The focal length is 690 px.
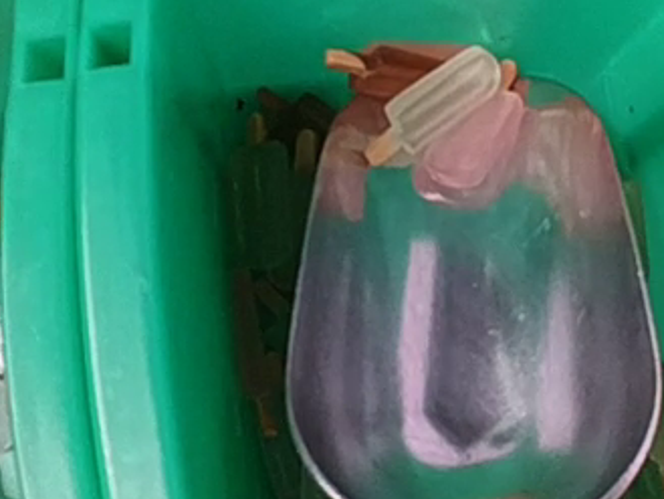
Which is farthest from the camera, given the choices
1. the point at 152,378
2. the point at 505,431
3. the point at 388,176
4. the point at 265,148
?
the point at 265,148

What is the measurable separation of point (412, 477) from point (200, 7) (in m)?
0.087

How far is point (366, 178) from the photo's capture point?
123mm

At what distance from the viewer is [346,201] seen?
0.398 feet

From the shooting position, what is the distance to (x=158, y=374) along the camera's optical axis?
79 millimetres

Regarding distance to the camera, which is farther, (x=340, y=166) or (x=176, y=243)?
(x=340, y=166)

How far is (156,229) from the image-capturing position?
0.273 feet

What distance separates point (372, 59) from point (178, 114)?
50 millimetres

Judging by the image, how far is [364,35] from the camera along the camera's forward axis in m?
0.133

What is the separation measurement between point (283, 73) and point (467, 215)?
0.052 meters

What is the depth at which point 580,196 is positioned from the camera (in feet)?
0.389

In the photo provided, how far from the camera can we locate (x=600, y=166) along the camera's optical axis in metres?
0.121

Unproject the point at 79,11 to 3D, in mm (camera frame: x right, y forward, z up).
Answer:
(-36, 87, 32)

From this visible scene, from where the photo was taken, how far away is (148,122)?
0.278 feet

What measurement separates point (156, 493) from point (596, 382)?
0.225ft

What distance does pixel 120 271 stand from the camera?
8.1 centimetres

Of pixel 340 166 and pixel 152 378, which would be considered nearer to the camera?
pixel 152 378

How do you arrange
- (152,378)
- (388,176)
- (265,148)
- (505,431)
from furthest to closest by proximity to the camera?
(265,148)
(388,176)
(505,431)
(152,378)

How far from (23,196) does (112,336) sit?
0.070 ft

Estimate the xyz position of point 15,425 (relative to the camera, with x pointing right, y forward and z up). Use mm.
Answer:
(-40, 77, -21)

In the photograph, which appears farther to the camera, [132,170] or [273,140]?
[273,140]

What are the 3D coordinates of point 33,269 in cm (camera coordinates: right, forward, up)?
(-3.7, 8.0, -0.3)

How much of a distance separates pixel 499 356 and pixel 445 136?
4.3 cm
